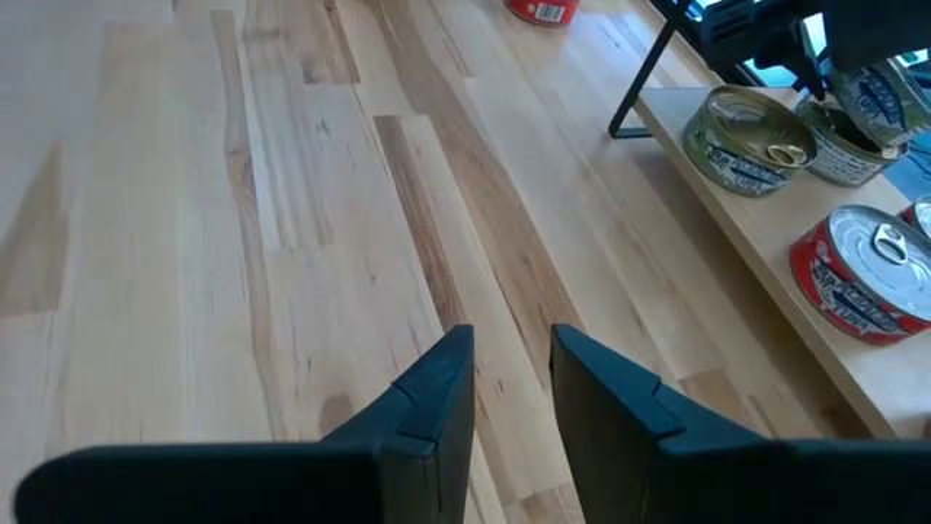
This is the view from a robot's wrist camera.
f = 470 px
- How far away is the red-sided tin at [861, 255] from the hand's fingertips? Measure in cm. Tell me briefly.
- About 27.9 cm straight-line.
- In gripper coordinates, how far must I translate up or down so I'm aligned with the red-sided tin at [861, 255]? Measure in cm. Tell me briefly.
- It's 3.8 cm down in the gripper's frame.
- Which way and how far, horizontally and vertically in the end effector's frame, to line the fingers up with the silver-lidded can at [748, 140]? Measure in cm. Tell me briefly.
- You'd move 17.8 cm to the right and 2.1 cm up.
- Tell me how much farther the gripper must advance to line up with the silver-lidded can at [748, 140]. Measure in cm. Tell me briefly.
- 23.8 cm.
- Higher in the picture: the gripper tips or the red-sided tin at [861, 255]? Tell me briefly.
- The red-sided tin at [861, 255] is higher in the picture.
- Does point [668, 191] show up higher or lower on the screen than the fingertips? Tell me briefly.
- Point [668, 191] is higher in the image.
